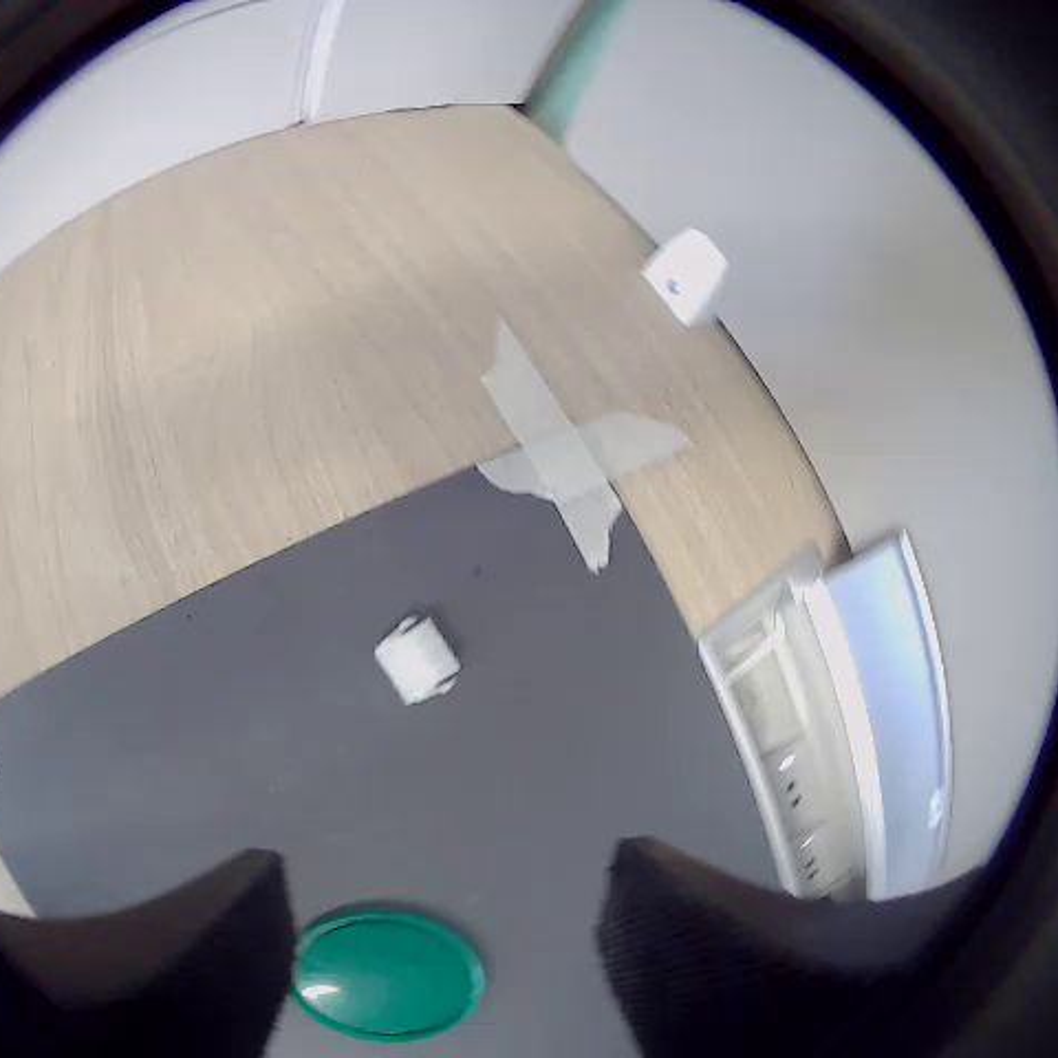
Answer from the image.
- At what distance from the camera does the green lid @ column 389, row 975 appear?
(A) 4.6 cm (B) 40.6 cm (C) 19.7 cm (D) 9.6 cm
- (C) 19.7 cm
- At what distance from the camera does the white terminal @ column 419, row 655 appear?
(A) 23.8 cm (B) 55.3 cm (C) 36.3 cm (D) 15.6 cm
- (A) 23.8 cm
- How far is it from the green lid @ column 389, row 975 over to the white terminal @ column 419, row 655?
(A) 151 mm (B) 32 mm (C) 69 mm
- (A) 151 mm
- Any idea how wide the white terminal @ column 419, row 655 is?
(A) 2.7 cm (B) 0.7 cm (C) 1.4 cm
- (A) 2.7 cm
